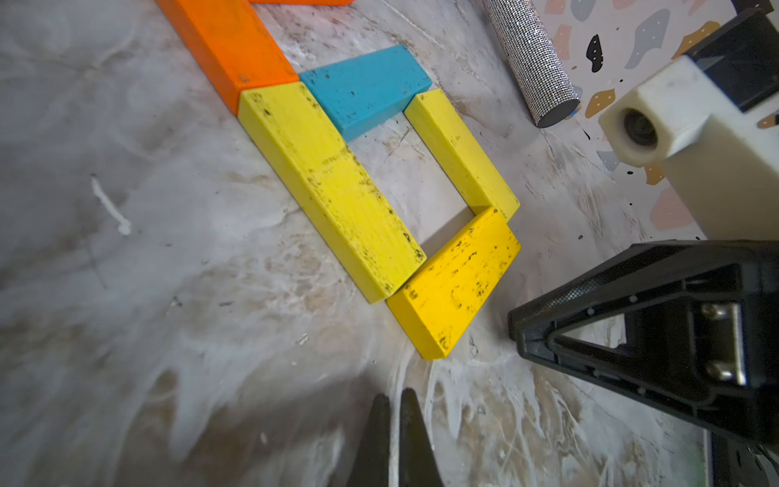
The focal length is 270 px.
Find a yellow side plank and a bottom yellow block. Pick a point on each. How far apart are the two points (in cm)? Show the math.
Yellow side plank: pixel (282, 117), depth ~ 10.4 cm
Bottom yellow block: pixel (436, 303), depth ~ 11.2 cm
Offset in the image plane ~ 9.0 cm
Depth offset = 11.2 - 10.4 = 0.8 cm
Total distance = sqrt(offset in the image plane**2 + depth offset**2) = sqrt(9.0**2 + 0.8**2) = 9.0 cm
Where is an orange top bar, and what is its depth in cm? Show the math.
Location: (223, 33)
Edge pixels: (197, 60), (259, 19)
Apparent size = sqrt((259 - 197)**2 + (60 - 19)**2) = 74 px
True size ~ 3.1 cm
Distance = focal length * true size / apparent size = 270 * 3.1 / 74 = 11.3 cm
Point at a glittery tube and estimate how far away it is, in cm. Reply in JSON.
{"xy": [534, 61], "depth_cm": 27.3}
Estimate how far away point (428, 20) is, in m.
0.239
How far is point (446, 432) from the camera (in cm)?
11.0
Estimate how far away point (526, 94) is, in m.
0.284
